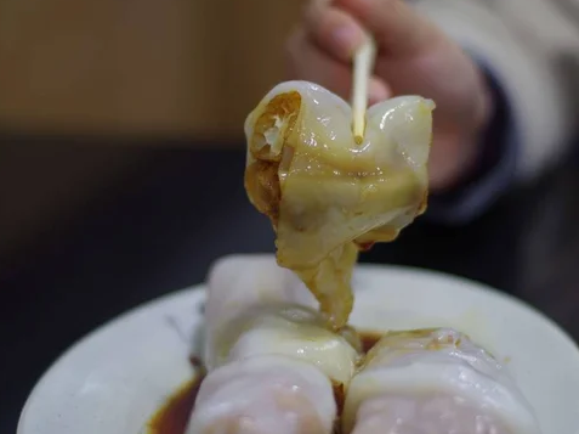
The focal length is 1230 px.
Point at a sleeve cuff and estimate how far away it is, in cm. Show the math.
Pixel: (486, 170)
Endpoints: (455, 224), (507, 100)
Span in the image = √((507 - 455)² + (224 - 100)²) = 134 px
True span ≈ 7.5 cm
Depth = focal length × true span / span in the image = 1230 × 7.5 / 134 = 68.8 cm
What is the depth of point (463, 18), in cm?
74.5
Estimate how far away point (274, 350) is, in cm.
44.6
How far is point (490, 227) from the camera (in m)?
0.670
